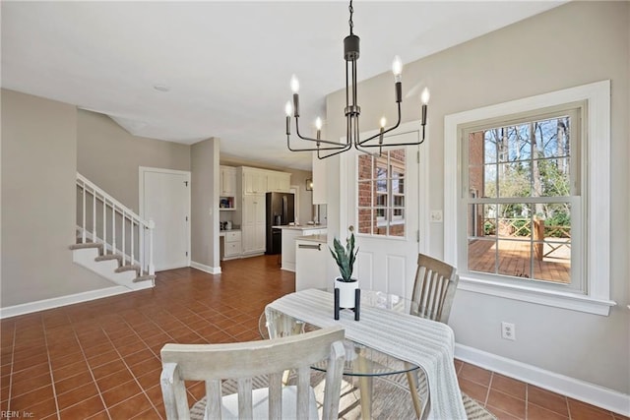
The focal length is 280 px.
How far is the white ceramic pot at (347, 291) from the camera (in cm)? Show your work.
Edges: (340, 277), (340, 308)
Actual size ≈ 15.6 cm
Size in pixels = 308 - 277 = 31 px
Distance from the camera = focal length * actual size / size in pixels = 280 * 15.6 / 31 = 140.9 cm
